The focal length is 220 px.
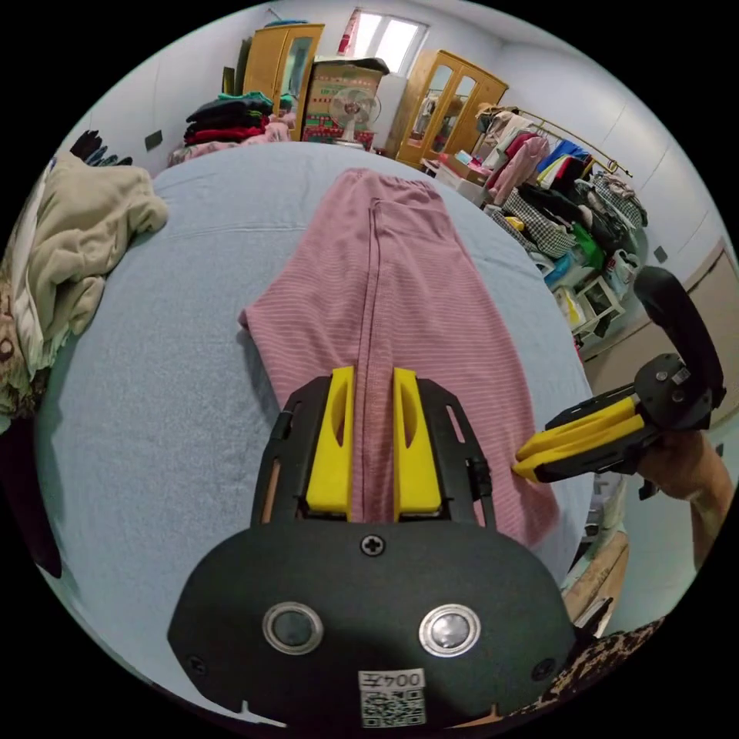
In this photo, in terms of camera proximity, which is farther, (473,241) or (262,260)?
(473,241)

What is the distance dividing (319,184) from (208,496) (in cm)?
53.6

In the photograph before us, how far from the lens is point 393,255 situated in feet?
0.799

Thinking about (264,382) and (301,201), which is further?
(301,201)

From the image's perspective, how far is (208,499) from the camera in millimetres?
134

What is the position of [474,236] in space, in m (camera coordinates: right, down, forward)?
(0.220, -0.297, 0.379)

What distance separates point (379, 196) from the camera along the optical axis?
33.2cm

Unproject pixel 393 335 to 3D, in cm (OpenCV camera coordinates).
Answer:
(2.1, -4.0, 20.9)

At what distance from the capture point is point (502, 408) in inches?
8.46

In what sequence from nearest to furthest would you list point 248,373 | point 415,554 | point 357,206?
point 415,554 < point 248,373 < point 357,206

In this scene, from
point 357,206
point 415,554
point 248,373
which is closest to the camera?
point 415,554

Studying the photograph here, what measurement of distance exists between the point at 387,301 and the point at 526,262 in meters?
0.455

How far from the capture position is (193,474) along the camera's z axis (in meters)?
0.138

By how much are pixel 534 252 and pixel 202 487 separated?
1.686 meters

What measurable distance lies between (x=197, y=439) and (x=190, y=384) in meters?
0.053

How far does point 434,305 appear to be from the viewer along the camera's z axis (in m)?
0.241

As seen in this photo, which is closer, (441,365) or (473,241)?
(441,365)

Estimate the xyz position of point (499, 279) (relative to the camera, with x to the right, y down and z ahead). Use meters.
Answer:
(0.233, -0.177, 0.335)

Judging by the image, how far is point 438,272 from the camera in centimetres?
27.3

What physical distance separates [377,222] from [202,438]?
349mm

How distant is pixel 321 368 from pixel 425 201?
0.430m

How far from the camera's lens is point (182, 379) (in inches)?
6.41

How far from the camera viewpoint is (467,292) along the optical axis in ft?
0.899
